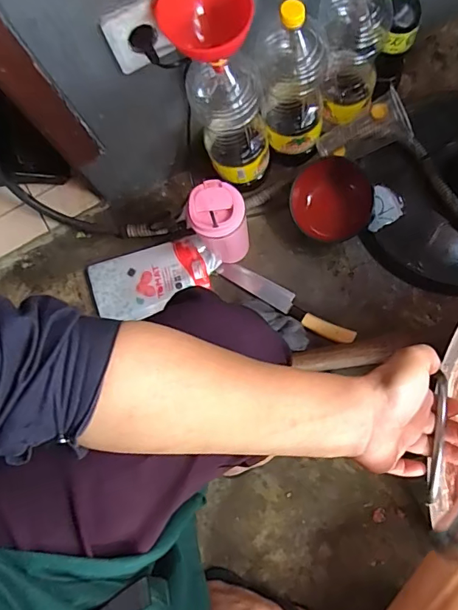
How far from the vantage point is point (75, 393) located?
0.982 feet

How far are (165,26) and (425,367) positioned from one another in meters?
0.501

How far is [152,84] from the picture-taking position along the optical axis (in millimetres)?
667

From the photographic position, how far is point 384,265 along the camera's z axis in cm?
80.2

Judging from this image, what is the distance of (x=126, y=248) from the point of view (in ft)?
2.919

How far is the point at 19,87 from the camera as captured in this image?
1.963 feet

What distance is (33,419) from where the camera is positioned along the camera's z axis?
29.0cm

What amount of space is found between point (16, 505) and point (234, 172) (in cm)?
59.2

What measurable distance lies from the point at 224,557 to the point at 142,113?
703 millimetres

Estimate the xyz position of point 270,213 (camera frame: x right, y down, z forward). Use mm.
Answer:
(88, -166, 854)

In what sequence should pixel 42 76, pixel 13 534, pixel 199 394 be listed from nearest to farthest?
pixel 199 394 → pixel 13 534 → pixel 42 76

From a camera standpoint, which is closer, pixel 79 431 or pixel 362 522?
pixel 79 431

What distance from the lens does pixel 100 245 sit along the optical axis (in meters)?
0.895

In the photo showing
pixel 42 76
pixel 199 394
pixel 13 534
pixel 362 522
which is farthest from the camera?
pixel 362 522

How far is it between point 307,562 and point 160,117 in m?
0.738

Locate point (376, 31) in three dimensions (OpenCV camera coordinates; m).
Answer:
(0.215, -0.383, 0.636)

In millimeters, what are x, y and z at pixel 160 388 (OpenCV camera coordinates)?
(-39, 55, 299)

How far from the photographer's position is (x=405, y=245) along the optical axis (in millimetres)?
783

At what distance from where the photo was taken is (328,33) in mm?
719

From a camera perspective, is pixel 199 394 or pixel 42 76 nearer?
pixel 199 394

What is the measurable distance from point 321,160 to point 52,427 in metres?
0.627

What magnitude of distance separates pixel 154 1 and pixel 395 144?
436 millimetres

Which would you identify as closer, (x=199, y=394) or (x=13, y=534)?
(x=199, y=394)
